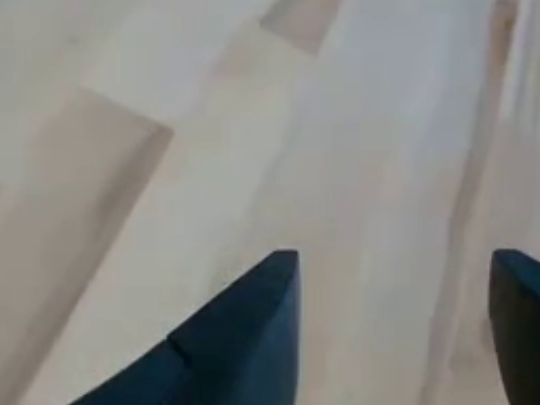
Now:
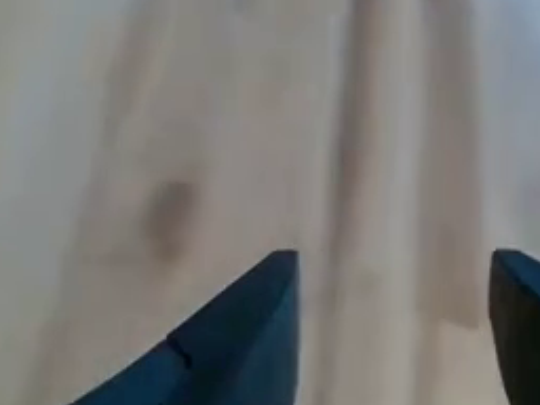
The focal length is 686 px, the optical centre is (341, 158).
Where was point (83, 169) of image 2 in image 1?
[436, 280]
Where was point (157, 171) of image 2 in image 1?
hidden
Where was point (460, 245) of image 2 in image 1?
out of view
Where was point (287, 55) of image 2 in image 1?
out of view
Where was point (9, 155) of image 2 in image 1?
[384, 263]
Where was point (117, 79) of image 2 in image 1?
[458, 204]
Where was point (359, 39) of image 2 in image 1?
out of view
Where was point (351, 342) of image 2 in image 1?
out of view
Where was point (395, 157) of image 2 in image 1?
out of view
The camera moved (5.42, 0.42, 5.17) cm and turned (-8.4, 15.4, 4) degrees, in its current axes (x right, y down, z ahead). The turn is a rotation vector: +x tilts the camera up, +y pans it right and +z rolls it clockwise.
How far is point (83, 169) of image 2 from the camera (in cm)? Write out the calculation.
In image 1: (436, 280)
Lens distortion: small
Without the rotation = (436, 280) rotated by (8.4, -15.4, -4) degrees = (255, 177)
Shift in x = 255 - 83 = 172 px
Pixels from centre = 255 - 341 = -86 px
Depth = (focal length * move right - pixels from centre * move ahead) / shift = (686 * 5.42 - (-86) * 5.17) / 172 = (3718.12 - (-444.62)) / 172 = 4162.74 / 172 = 24.2 cm
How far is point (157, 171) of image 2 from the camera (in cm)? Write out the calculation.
In image 1: hidden, so can't triangulate
Depth by eye ~ 25.4 cm
